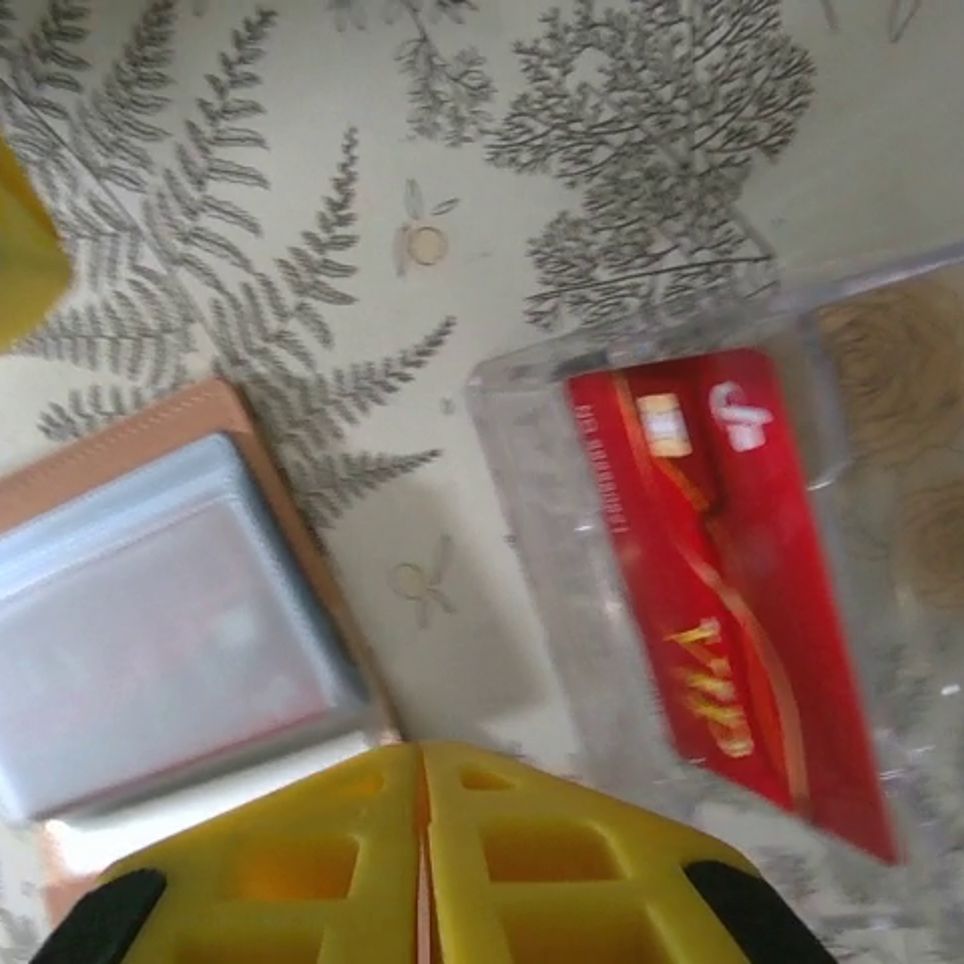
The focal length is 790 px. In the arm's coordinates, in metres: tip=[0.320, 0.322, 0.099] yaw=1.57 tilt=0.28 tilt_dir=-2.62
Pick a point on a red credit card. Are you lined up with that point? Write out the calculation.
Red credit card: at (689, 440)
Where the gripper would land: (469, 567)
Gap right in the picture ≈ 0.039 m
Gap up in the picture ≈ 0.034 m
Picture right, in the arm's axes = (cos(yaw), sin(yaw)) = (cos(1.57), sin(1.57)) = (0.001, 1.000)
Picture up, in the arm's axes = (-sin(yaw), cos(yaw)) = (-1.000, 0.001)
Move = gap right · picture right + gap up · picture up = 0.039 · (0.001, 1.000) + 0.034 · (-1.000, 0.001) = (-0.034, 0.039) m
Target = tip + move = (0.320, 0.322) + (-0.034, 0.039) = (0.286, 0.361) m
Length of the move = √((-0.034)² + 0.039²) = 0.052 m
Lined up (within 0.02 m)? 0.052 ≥ 0.02, so no
